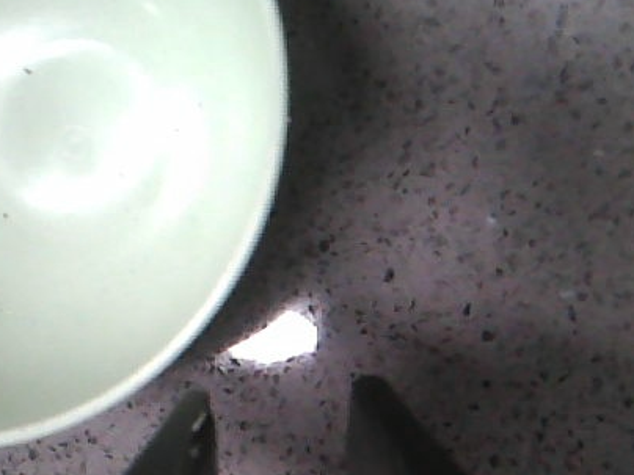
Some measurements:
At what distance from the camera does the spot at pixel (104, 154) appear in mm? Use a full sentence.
The depth of the spot at pixel (104, 154) is 195 mm.

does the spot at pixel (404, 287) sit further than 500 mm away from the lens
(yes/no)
No

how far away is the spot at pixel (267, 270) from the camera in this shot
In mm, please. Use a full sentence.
The camera is separated from the spot at pixel (267, 270) by 193 mm.

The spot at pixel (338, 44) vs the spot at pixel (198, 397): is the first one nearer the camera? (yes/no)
No

